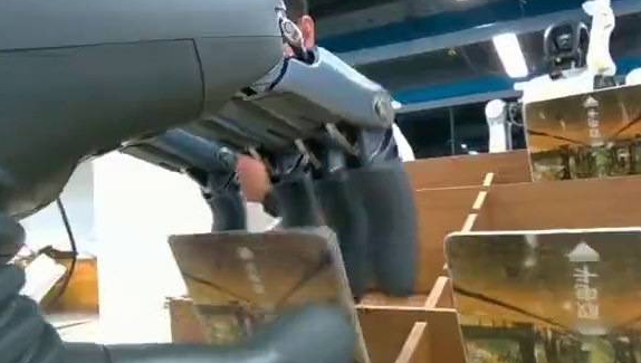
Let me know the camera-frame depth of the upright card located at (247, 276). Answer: Around 12.8 cm
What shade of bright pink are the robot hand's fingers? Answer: They're grey and black, not pink.
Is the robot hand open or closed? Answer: The hand is partly open, with its fingers curled downward and apart from the thumb.
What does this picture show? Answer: A grey robotic hand with curled fingers reaches towards a picture-printed card by a wooden divided rack, with more such cards on the right and other robotic equipment in the background.
